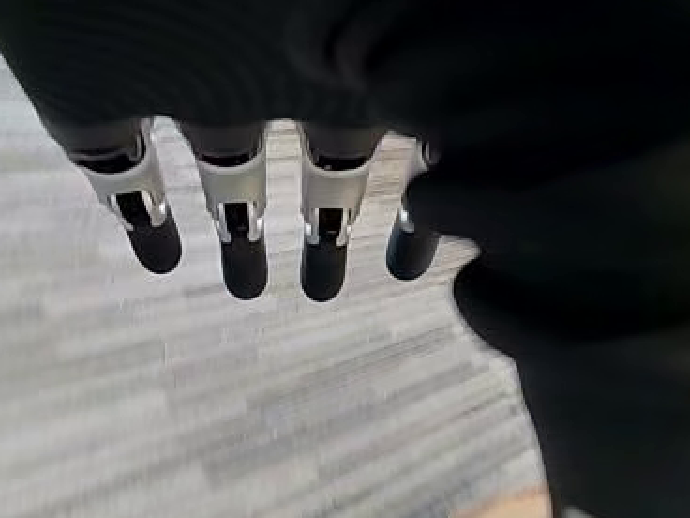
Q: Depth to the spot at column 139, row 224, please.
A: 15.5 cm
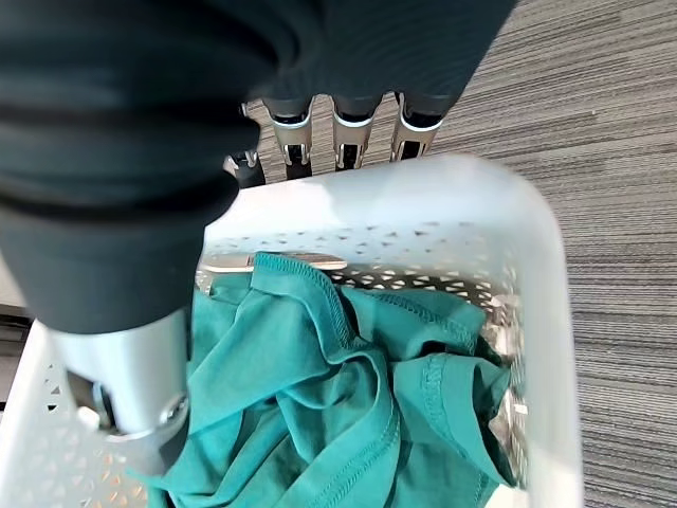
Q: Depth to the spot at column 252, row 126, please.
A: 6.1 cm
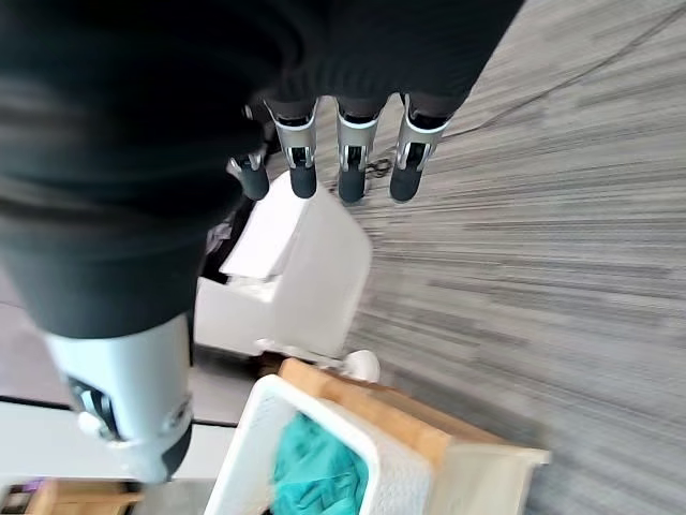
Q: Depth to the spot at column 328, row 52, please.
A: 6.8 cm
